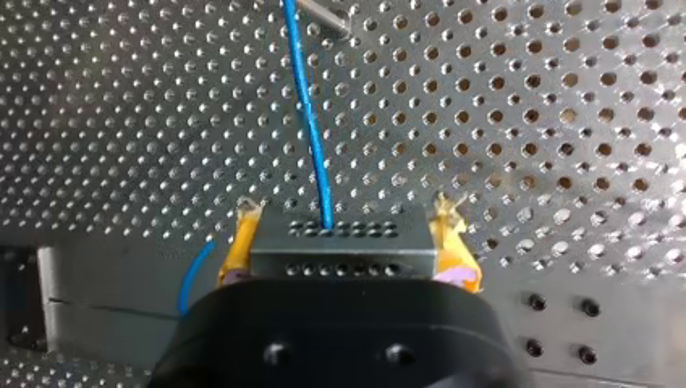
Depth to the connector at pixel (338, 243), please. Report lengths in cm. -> 10.6 centimetres from the camera.
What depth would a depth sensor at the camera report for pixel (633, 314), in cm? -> The depth is 30.3 centimetres.
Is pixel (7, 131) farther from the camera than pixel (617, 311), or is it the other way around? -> Pixel (7, 131), it's more distant.
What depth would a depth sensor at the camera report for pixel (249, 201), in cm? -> The depth is 39.0 centimetres.
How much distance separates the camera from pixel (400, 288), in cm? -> Roughly 8.8 centimetres from the viewpoint.
